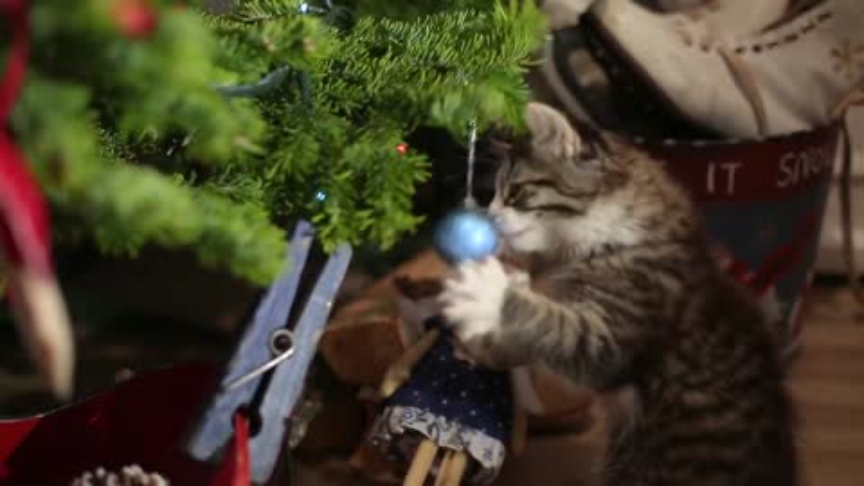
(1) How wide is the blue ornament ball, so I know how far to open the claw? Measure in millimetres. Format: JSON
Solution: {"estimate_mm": 41}
